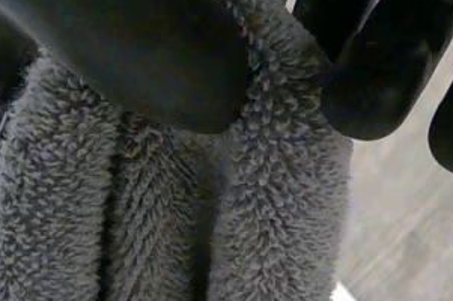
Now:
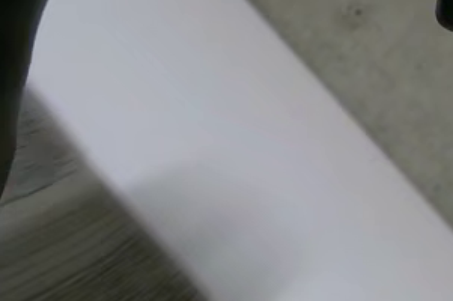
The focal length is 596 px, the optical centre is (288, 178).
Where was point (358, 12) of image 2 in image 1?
out of view
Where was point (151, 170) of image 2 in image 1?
out of view
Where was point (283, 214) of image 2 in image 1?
out of view
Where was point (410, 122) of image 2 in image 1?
out of view
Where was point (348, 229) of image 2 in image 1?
out of view
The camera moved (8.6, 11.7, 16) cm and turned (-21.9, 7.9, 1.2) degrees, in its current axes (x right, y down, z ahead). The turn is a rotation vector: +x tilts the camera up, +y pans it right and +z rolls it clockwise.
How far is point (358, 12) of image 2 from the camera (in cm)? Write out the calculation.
In image 1: out of view, so can't triangulate
Depth by eye ≈ 59.6 cm
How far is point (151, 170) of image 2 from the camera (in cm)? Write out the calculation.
In image 1: out of view, so can't triangulate
Depth by eye ≈ 32.0 cm
